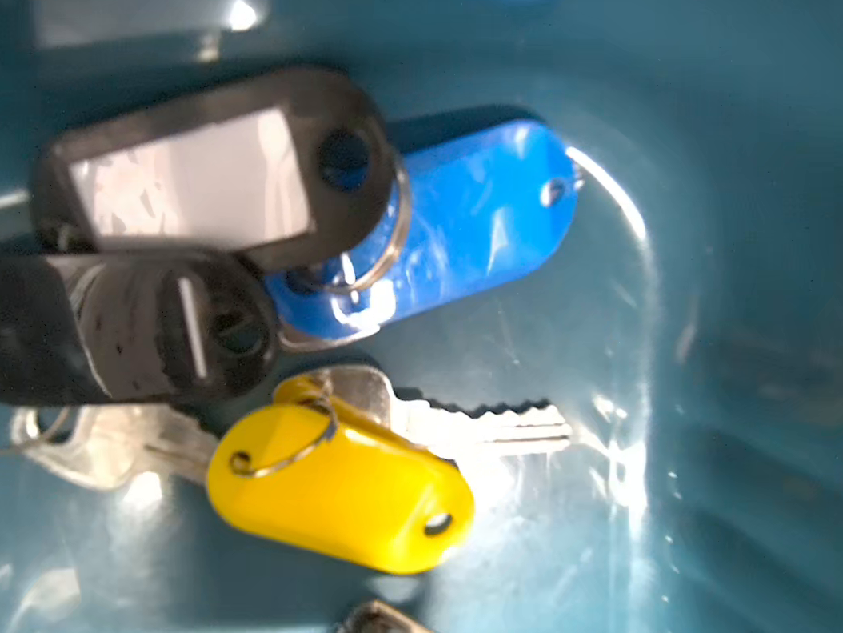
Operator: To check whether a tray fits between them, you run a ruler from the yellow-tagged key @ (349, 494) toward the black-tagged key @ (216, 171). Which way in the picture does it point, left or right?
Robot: Left
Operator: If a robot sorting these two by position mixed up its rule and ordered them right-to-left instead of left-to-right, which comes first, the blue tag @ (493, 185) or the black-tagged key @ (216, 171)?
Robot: The blue tag
